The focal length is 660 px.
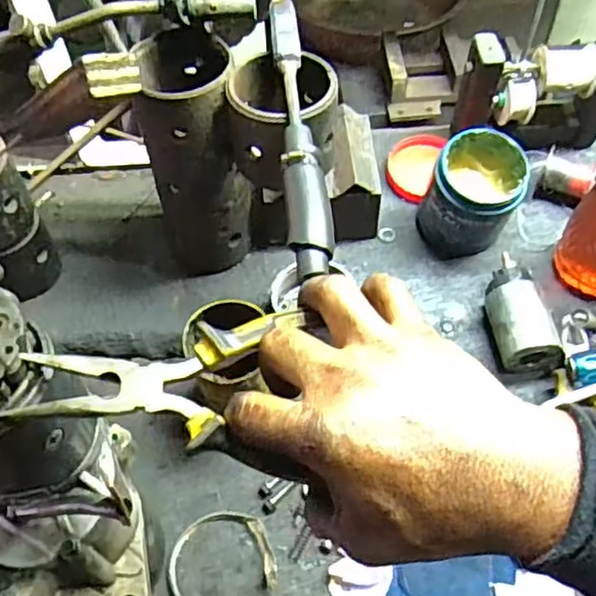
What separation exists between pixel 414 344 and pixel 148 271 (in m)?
0.447

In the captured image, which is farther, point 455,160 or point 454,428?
point 455,160

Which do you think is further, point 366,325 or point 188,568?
point 188,568

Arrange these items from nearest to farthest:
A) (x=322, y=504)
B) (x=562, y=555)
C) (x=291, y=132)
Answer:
1. (x=562, y=555)
2. (x=322, y=504)
3. (x=291, y=132)

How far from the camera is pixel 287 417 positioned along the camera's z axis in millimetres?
282

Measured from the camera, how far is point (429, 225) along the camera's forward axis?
0.655 metres

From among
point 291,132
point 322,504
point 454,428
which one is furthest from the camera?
point 291,132

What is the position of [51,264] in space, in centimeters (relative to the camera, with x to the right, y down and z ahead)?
(-25.1, -3.4, 67.4)

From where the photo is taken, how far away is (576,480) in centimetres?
25.2

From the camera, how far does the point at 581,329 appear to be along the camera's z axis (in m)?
0.600

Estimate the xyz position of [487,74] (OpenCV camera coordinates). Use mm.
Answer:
(188, -222, 652)

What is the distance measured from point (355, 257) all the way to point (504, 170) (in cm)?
17.1

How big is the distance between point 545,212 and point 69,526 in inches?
21.85

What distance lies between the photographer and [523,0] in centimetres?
180.5

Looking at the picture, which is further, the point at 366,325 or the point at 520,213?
the point at 520,213

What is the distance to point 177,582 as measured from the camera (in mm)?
538

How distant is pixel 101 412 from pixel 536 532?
0.654ft

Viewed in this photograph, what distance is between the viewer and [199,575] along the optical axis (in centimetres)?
54.1

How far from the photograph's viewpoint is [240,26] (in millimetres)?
650

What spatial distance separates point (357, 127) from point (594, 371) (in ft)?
1.060

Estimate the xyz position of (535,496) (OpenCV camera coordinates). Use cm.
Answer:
(9.2, 7.7, 25.4)

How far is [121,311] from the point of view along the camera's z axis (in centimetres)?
67.2

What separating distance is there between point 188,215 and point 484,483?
431 millimetres
